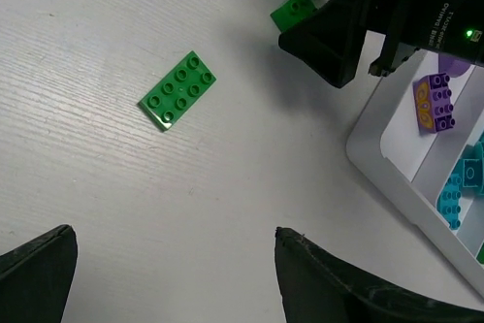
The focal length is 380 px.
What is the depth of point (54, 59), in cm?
28.0
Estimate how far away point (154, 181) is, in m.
0.313
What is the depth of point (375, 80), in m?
0.402
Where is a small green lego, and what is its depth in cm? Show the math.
Location: (299, 7)
Endpoints: (276, 23), (309, 0)
Apparent size = √((309 − 276)² + (23 − 0)²) = 40 px
True size ≈ 3.4 cm
Depth = focal length × true size / apparent size = 380 × 3.4 / 40 = 32.3 cm
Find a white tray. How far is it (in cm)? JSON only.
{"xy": [406, 162], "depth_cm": 42.1}
